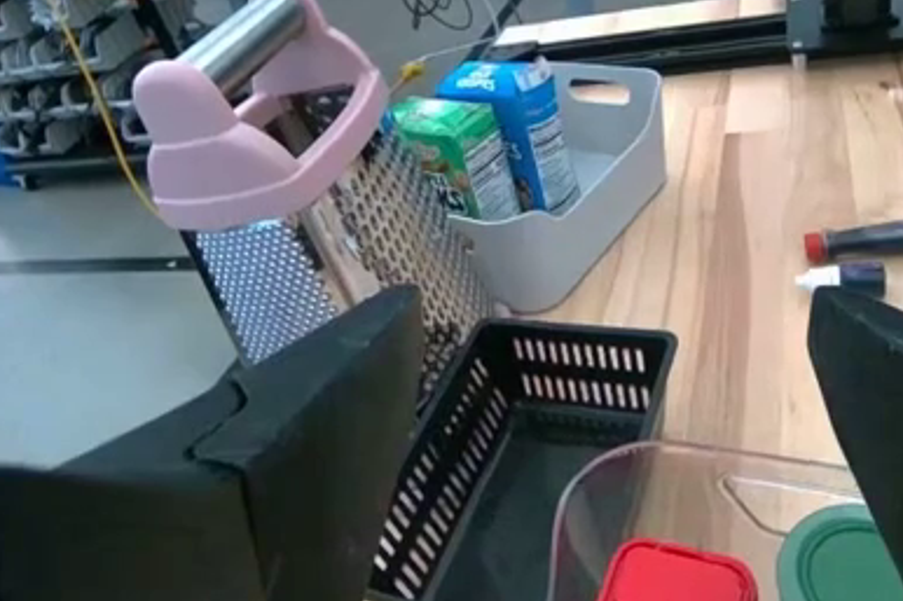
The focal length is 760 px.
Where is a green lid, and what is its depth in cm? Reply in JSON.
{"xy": [836, 569], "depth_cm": 20.7}
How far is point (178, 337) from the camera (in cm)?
203.3
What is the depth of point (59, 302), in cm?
232.5
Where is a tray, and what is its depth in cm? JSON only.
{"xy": [550, 394], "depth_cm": 41.8}
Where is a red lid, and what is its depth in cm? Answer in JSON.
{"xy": [665, 574], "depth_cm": 24.2}
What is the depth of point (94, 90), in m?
2.57
